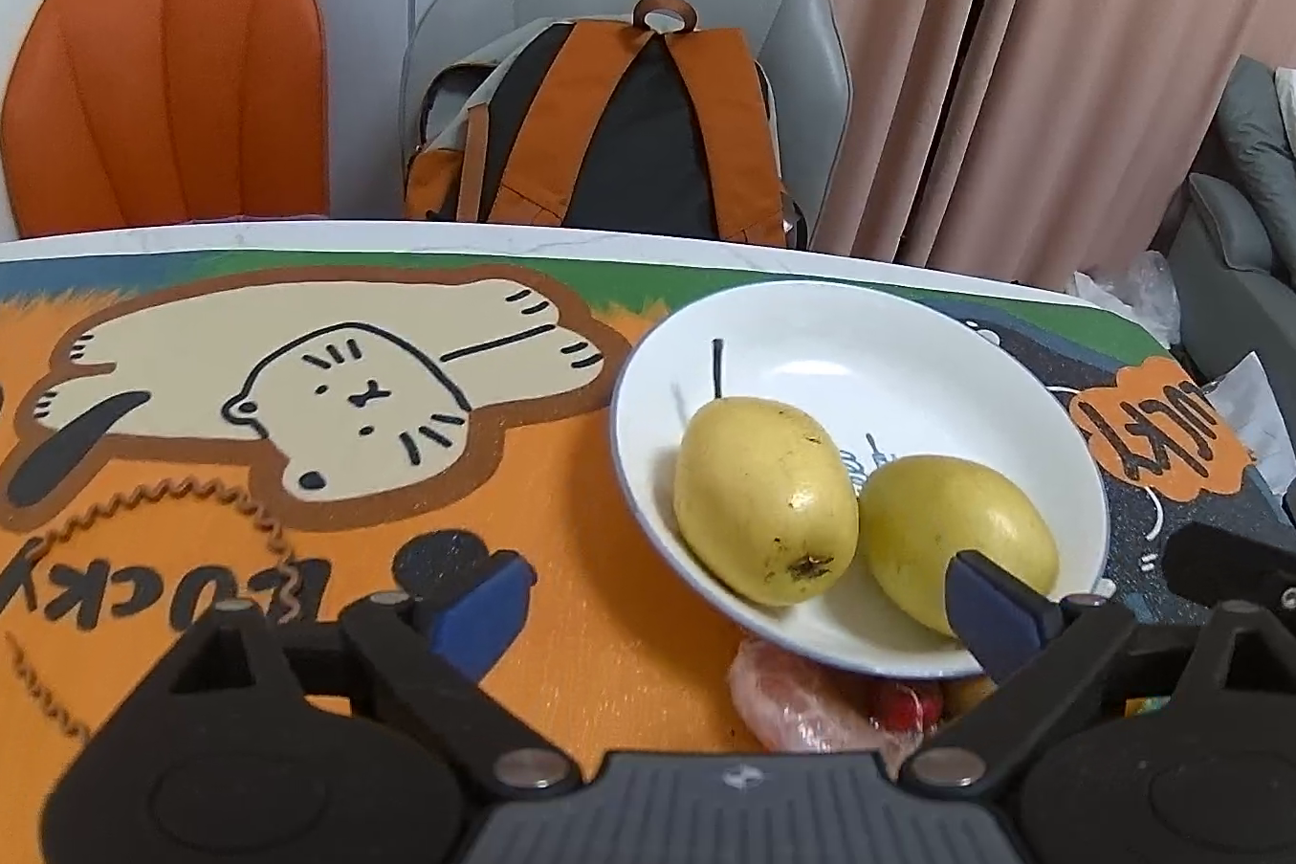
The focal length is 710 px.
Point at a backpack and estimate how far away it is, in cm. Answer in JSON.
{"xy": [606, 125], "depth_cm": 59.7}
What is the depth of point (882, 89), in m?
1.402
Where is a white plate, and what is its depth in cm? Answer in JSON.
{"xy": [893, 376], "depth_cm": 33.6}
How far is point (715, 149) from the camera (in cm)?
61.1
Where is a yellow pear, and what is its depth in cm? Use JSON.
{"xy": [766, 505], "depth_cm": 21.0}
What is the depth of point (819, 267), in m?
0.433
